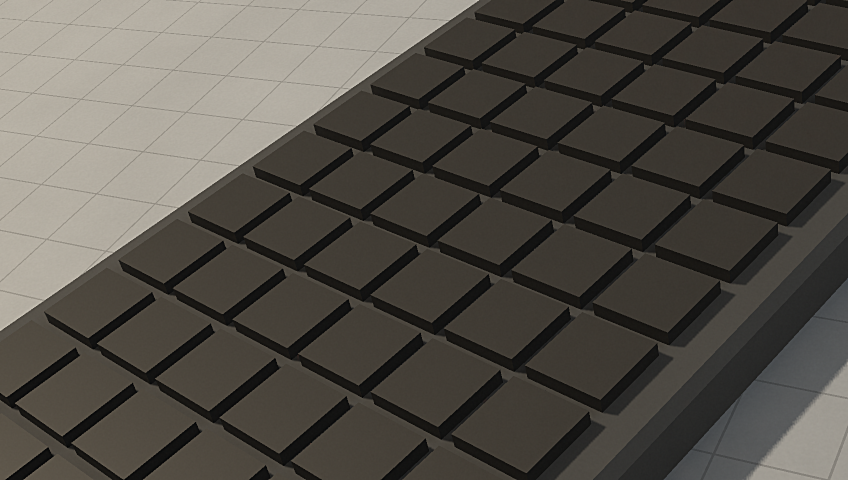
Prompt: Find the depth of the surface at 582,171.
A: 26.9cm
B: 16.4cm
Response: A: 26.9cm

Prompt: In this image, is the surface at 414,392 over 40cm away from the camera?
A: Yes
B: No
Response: B: No

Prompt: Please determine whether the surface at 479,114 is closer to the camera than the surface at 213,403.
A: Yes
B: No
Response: B: No

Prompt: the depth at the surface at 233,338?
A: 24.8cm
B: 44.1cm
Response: A: 24.8cm

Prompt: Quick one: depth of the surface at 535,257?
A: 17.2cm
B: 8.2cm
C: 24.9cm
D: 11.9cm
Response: C: 24.9cm

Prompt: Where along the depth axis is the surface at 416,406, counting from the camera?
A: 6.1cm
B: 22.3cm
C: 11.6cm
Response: B: 22.3cm

